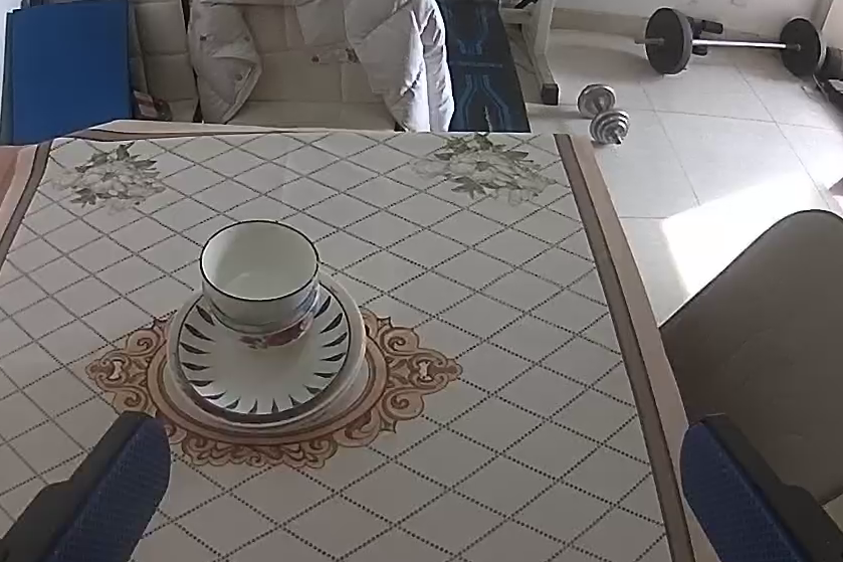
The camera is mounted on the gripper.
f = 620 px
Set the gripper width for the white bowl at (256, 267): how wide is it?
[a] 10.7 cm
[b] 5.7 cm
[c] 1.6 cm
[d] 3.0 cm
a
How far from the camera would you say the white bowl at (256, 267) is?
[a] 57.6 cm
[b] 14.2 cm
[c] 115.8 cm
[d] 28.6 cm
a
